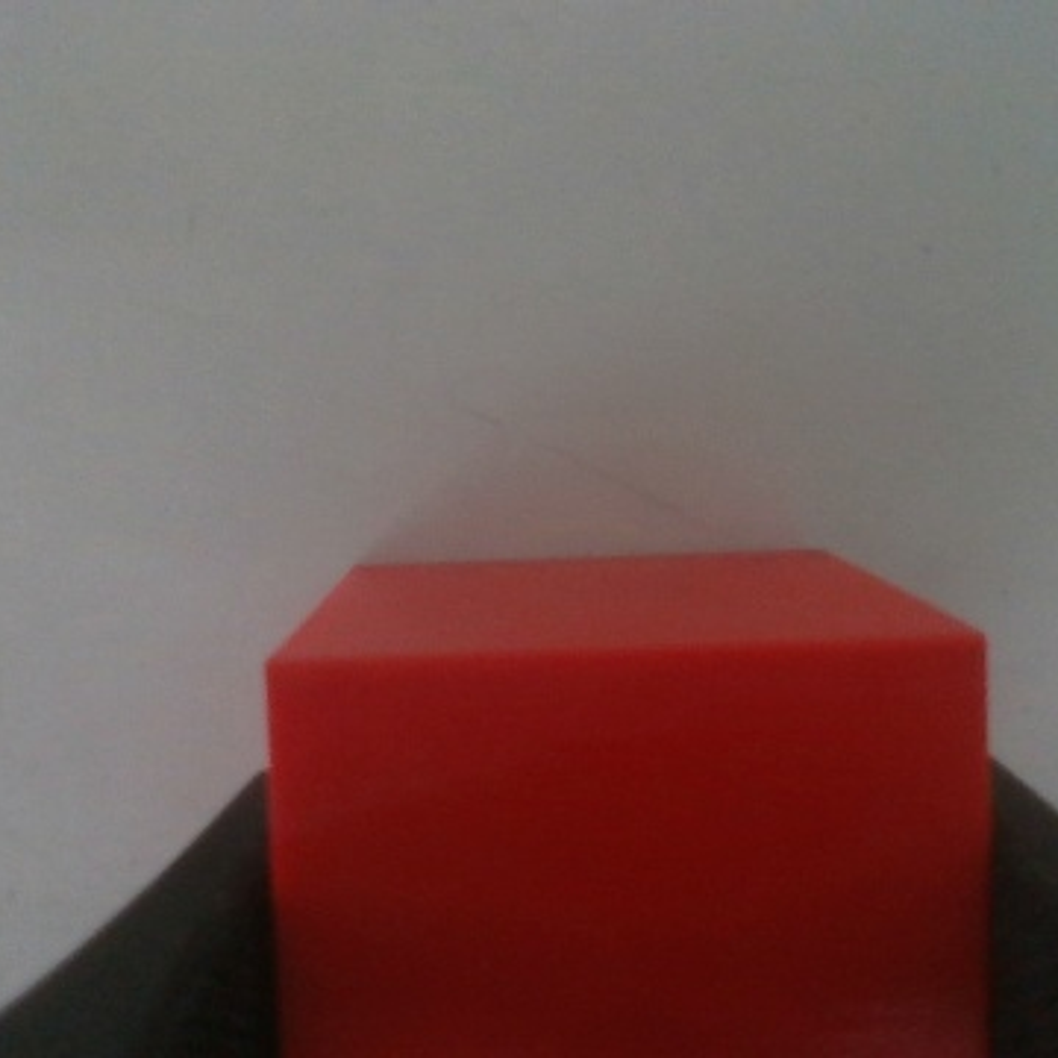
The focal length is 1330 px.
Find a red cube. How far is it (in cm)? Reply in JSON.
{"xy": [630, 827], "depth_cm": 10.1}
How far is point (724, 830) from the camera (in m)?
0.101
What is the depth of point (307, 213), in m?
0.142
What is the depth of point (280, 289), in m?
0.142
